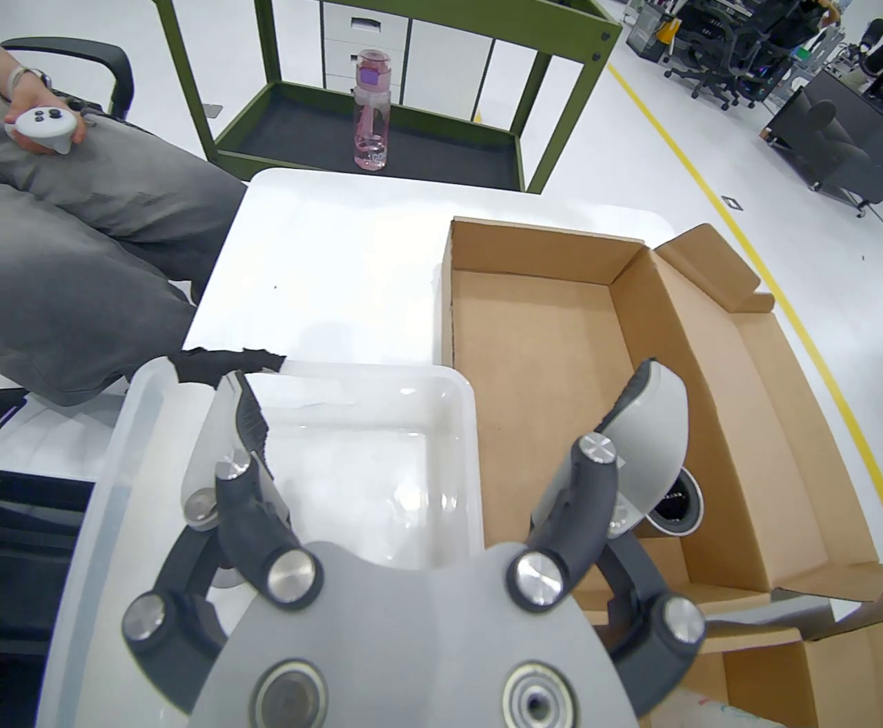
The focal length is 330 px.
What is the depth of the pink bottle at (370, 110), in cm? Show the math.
True span ~ 7.3 cm
Edge pixels: (354, 110), (390, 110)
Apparent span = 390 - 354 = 36 px
Depth = focal length * true span / apparent span = 330 * 7.3 / 36 = 66.9 cm
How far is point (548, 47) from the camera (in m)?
0.44
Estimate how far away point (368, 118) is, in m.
0.67
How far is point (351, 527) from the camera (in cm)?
24.6
